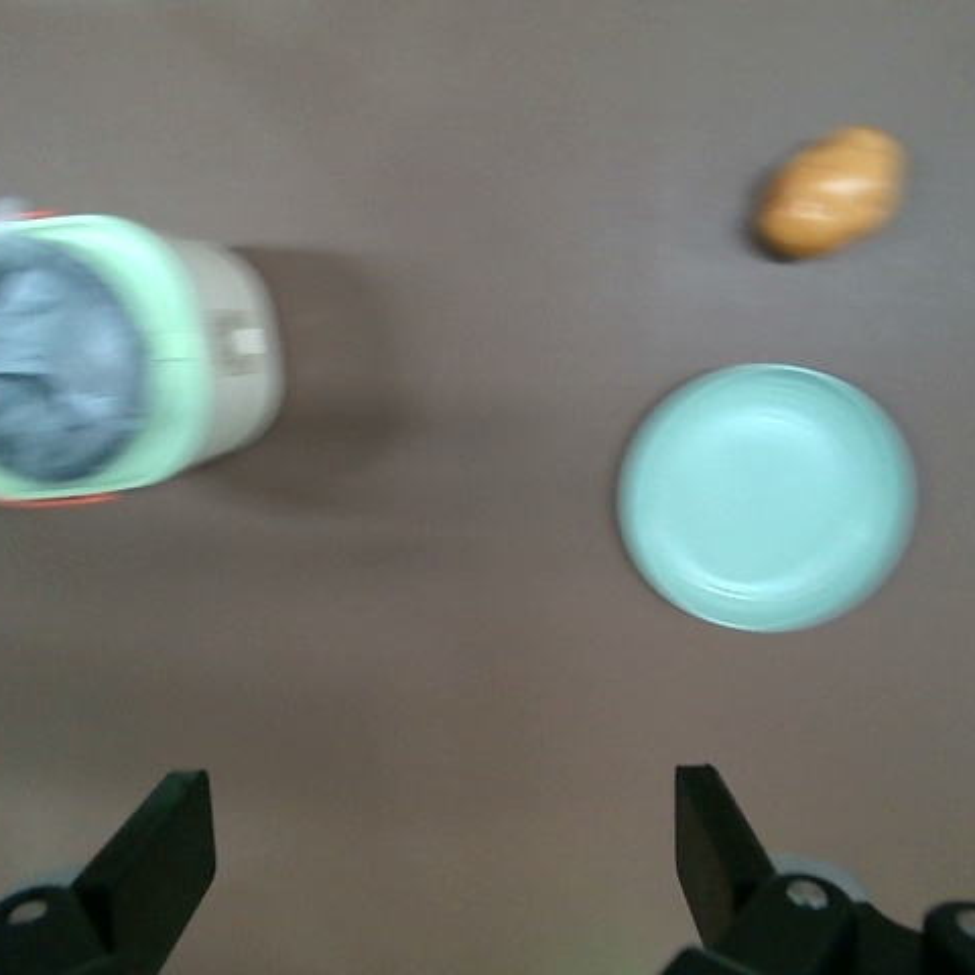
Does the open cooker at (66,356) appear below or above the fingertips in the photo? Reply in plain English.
In the photo, the open cooker at (66,356) is above the fingertips.
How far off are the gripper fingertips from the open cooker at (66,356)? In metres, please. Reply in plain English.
Distance is 0.395 meters.
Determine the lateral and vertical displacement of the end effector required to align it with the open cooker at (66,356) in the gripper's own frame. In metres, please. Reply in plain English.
It's 0.239 meters to the left and 0.091 meters up.
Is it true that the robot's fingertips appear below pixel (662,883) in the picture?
No.
